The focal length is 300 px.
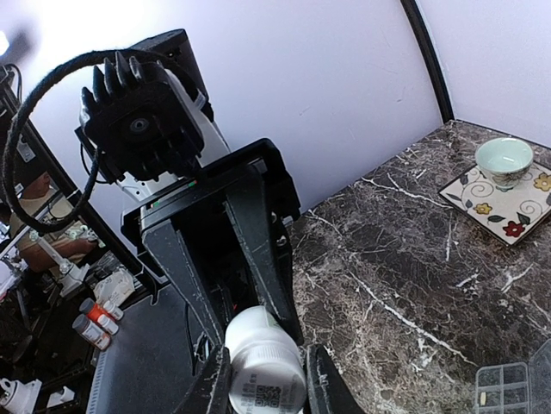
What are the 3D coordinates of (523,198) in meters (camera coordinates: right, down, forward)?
(0.453, -0.016, 0.385)

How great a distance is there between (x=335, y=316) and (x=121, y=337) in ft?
1.918

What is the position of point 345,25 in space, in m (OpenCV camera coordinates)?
(0.197, -0.458, 0.630)

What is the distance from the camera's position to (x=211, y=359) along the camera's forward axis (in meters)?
0.082

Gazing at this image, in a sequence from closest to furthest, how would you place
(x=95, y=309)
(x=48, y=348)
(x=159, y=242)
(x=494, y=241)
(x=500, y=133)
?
(x=159, y=242) < (x=494, y=241) < (x=500, y=133) < (x=95, y=309) < (x=48, y=348)

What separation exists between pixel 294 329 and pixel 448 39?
2.714 feet

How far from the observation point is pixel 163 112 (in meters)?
0.097

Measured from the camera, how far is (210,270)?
0.167 m

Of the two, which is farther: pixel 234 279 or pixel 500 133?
pixel 500 133

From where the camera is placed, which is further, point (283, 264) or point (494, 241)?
point (494, 241)

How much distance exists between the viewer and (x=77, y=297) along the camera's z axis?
109.9 cm

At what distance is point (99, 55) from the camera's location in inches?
3.81

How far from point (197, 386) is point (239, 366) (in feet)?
0.061

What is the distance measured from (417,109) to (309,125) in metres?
0.343

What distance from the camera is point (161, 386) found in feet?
1.581

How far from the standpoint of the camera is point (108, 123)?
88 mm

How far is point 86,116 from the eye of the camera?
8.3 centimetres
